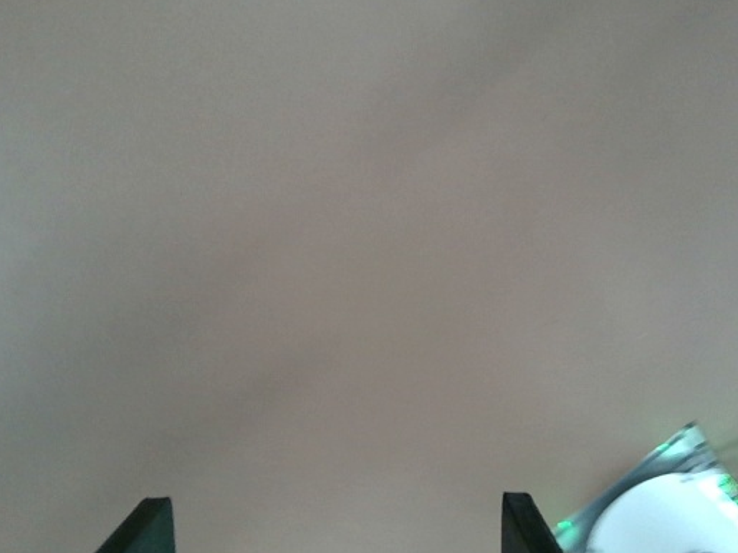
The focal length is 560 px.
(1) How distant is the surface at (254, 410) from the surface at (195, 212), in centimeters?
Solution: A string stretched from the surface at (195, 212) to the surface at (254, 410) would measure 16.4 centimeters.
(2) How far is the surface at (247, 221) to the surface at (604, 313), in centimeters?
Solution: The surface at (604, 313) lies at a distance from the surface at (247, 221) of about 31.9 centimeters.
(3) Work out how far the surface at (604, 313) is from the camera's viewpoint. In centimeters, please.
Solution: The z-distance from the camera to the surface at (604, 313) is 48.9 centimeters.
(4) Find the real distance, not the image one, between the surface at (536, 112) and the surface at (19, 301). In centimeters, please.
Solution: The distance separating the surface at (536, 112) and the surface at (19, 301) is roughly 38.0 centimeters.
